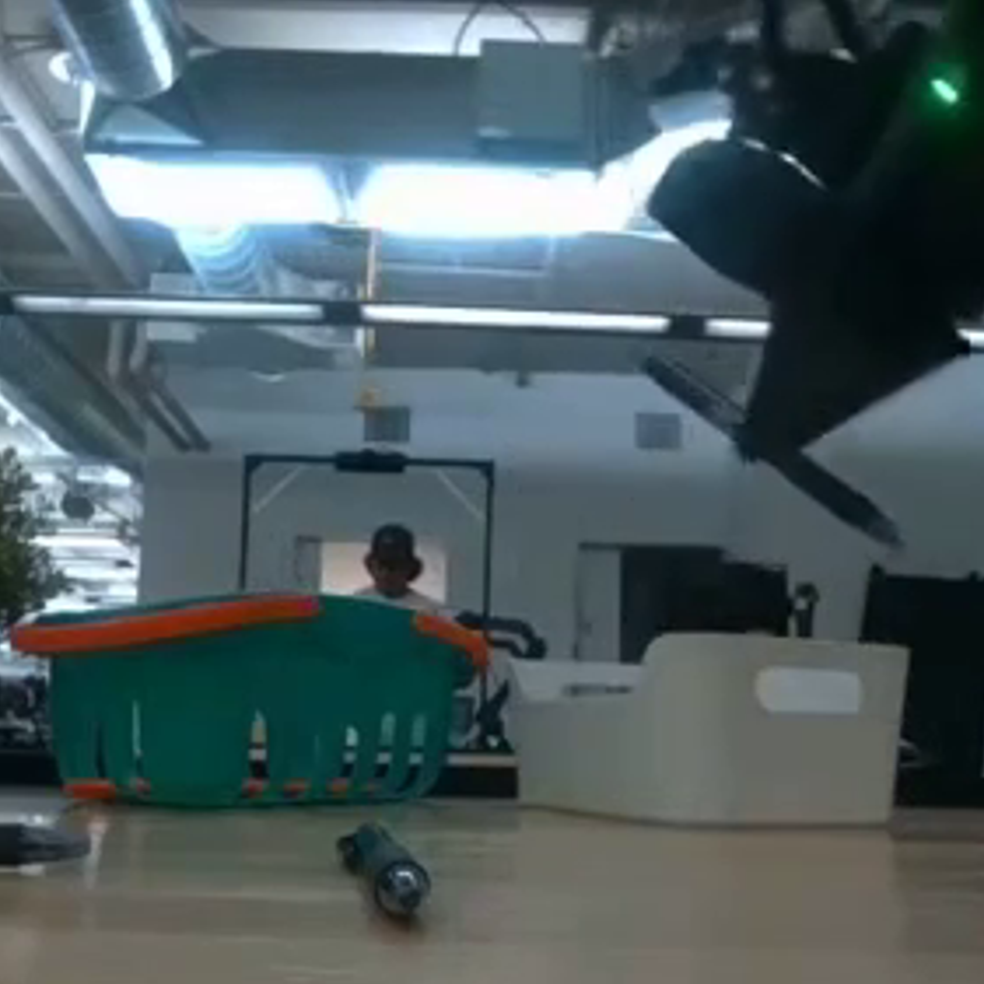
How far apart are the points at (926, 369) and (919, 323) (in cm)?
1.6
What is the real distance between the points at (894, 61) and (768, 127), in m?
0.046
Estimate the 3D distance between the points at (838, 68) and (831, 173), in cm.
3.3
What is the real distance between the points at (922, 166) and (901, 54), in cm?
3.8
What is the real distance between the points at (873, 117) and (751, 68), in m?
0.042
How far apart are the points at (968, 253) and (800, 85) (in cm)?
7.5
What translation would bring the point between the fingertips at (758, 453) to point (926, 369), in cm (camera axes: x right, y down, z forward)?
4.9, -2.4, -3.5
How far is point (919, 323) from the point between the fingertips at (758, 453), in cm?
7.1
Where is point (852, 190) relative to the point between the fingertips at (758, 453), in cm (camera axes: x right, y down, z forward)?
1.2, -7.2, -7.0
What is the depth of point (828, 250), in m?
0.307
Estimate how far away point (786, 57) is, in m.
0.356
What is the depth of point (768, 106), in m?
0.364
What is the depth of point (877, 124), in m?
0.353
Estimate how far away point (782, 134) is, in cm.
37.8
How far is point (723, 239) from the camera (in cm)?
31.7
